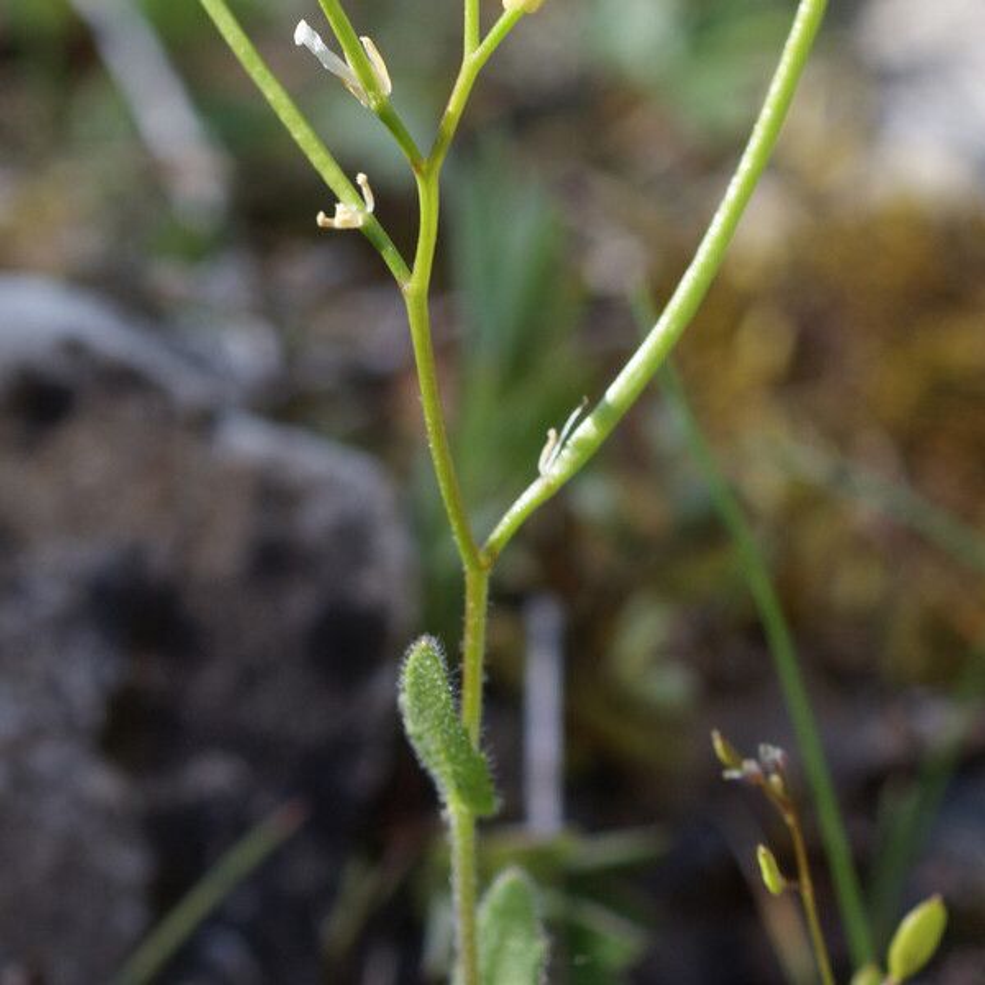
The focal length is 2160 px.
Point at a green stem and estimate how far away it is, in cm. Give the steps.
Pixel: (785, 675)
Edges: (672, 370), (869, 956)
Size in the image = √((869 - 672)² + (956 - 370)²) = 618 px
Physical size ≈ 5.0 cm
Depth = focal length × physical size / size in the image = 2160 × 5.0 / 618 = 17.5 cm
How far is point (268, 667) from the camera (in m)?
0.204
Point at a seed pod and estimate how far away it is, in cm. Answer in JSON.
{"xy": [916, 938], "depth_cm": 15.2}
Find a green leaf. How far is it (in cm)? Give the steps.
Pixel: (442, 733)
Edges: (411, 647), (476, 816)
Size in the image = √((476 - 411)² + (816 - 647)²) = 181 px
Physical size ≈ 1.2 cm
Depth = focal length × physical size / size in the image = 2160 × 1.2 / 181 = 14.3 cm
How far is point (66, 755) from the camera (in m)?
0.189
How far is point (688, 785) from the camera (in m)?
0.233
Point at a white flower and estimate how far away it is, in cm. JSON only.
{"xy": [343, 66], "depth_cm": 13.2}
